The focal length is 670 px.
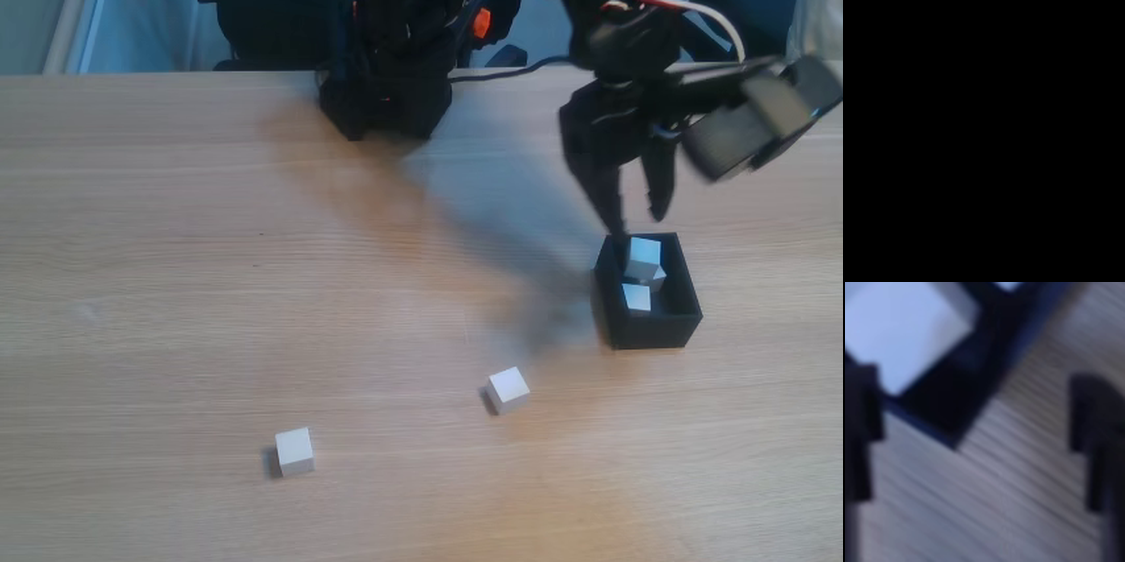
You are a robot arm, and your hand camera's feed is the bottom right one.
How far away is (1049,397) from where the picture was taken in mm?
169

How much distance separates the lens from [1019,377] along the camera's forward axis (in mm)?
168

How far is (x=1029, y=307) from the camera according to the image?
0.15m

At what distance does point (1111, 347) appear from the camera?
163 millimetres

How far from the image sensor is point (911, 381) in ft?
0.51

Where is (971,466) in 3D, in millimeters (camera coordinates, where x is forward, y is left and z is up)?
(178, 4, -12)

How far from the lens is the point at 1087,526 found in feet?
0.60

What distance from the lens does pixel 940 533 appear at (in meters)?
0.19

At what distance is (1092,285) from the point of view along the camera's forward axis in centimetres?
15.8

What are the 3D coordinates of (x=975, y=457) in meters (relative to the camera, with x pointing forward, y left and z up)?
(0.177, 0.003, -0.010)

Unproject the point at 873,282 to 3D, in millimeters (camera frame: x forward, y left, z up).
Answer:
(142, 25, 30)

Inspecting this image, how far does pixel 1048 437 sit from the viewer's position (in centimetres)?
17.3
